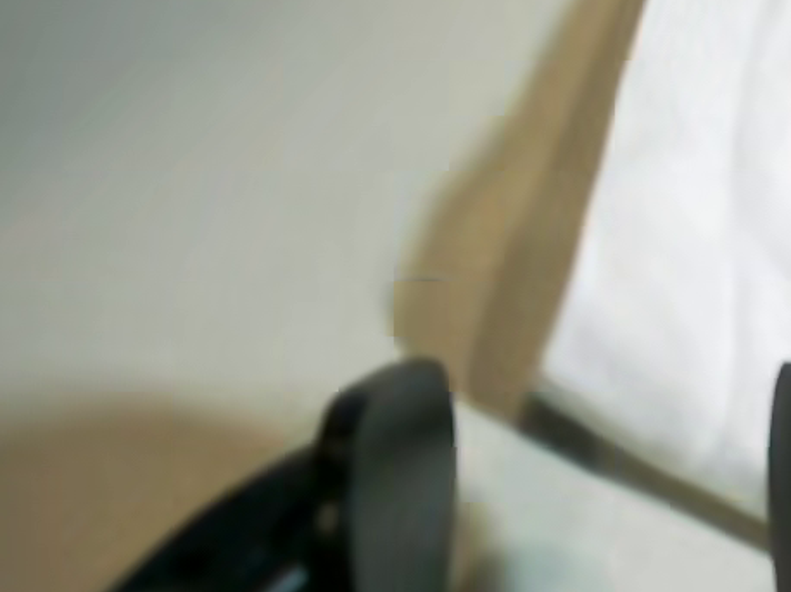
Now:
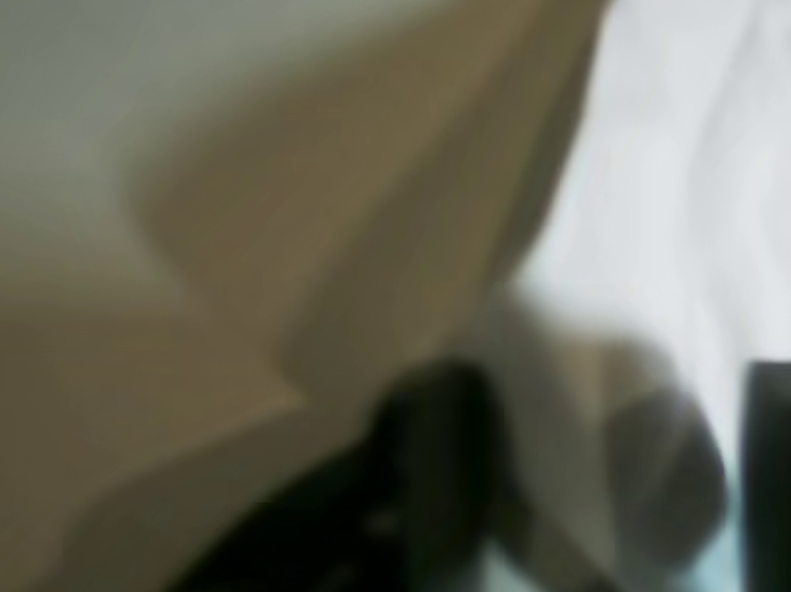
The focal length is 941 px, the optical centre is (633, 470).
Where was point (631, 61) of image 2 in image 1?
[658, 105]
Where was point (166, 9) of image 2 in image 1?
[315, 152]
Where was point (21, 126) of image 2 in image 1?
[242, 250]
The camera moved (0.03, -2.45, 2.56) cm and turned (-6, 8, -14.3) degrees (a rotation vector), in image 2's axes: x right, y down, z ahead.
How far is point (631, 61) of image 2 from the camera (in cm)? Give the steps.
Match in image 1: (658, 105)
Lens distortion: small
Corrected for the turn = (658, 105) rotated by (6, -8, 14.3) degrees = (632, -10)
Parallax in y = -10 − 61 = -71 px
Pixels from centre = -10 − 470 = -480 px
Depth = (focal length × move down − pixels from centre × move ahead) ÷ parallax = (941 × (-2.45) − (-480) × 2.56) ÷ (-71) = (-2305.45 − (-1228.8)) ÷ (-71) = -1076.65 ÷ (-71) = 15.2 cm
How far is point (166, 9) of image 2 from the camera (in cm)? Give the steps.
Match in image 1: (315, 152)
Lens distortion: small
Corrected for the turn = (315, 152) rotated by (6, -8, 14.3) degrees = (255, -78)
Parallax in x = 255 − 166 = 89 px
Pixels from centre = 255 − 633 = -378 px
Depth = (focal length × move right − pixels from centre × move ahead) ÷ parallax = (941 × 0.03 − (-378) × 2.56) ÷ 89 = (28.23 − (-967.68)) ÷ 89 = 995.91 ÷ 89 = 11.2 cm
